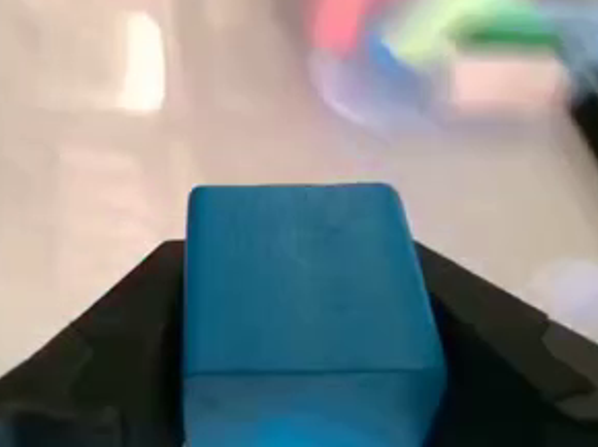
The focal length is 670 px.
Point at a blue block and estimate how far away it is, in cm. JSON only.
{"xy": [314, 359], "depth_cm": 7.6}
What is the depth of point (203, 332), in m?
0.08
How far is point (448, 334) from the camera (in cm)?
7.9
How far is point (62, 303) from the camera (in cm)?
23.2
